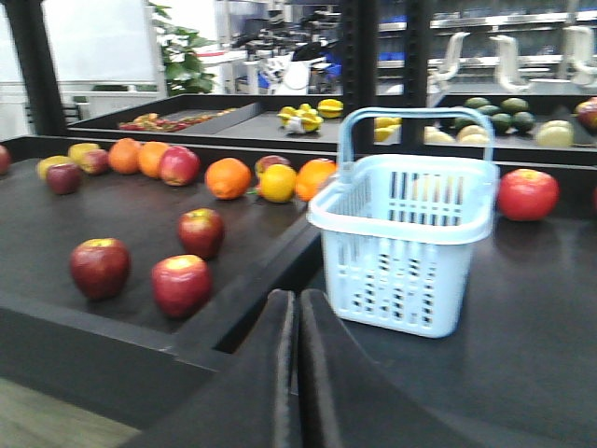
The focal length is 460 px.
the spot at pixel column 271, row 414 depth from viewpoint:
2.6 in
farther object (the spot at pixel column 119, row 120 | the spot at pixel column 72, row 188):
the spot at pixel column 119, row 120
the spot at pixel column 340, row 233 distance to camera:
20.3 in
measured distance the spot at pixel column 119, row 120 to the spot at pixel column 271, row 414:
75.5 in
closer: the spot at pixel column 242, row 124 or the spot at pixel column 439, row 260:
the spot at pixel column 439, row 260
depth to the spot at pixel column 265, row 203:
38.8 in
